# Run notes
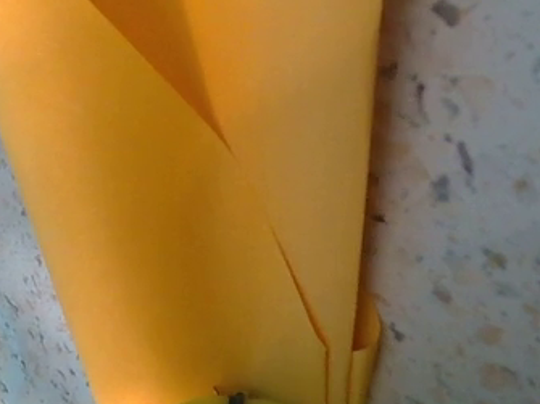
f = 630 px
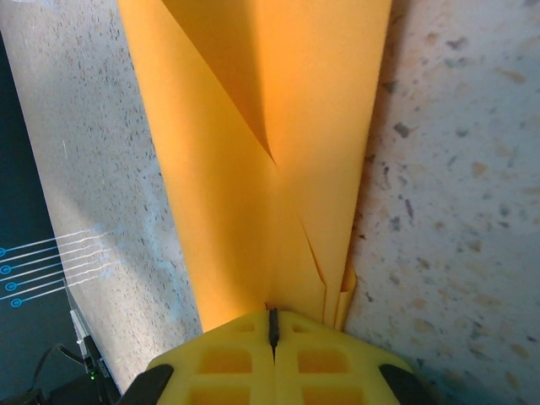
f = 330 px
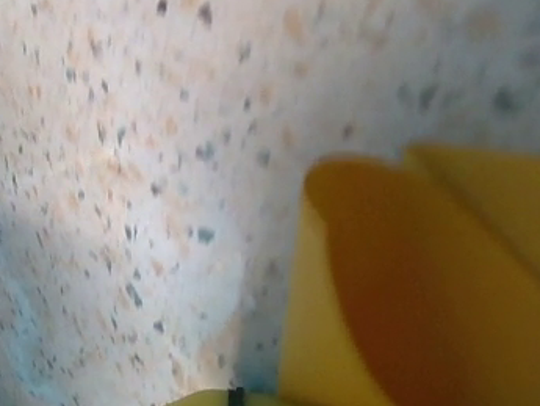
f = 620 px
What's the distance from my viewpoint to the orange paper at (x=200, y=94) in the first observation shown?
It's 3.0 inches away.
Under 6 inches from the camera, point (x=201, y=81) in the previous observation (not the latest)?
Yes.
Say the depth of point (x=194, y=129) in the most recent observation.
3.2 inches, roughly.
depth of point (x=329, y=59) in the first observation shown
2.5 inches from the camera.
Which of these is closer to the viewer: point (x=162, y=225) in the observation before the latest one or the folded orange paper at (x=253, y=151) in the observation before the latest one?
The folded orange paper at (x=253, y=151) in the observation before the latest one sits closer.
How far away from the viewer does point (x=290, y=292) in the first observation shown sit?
That's 3.0 inches.
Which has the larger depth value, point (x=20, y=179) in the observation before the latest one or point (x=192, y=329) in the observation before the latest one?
Point (x=20, y=179) in the observation before the latest one, by depth.
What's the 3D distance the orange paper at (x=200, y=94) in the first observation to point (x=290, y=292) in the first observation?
It's about 1.0 inches.
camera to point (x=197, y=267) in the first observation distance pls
It's 3.4 inches away.
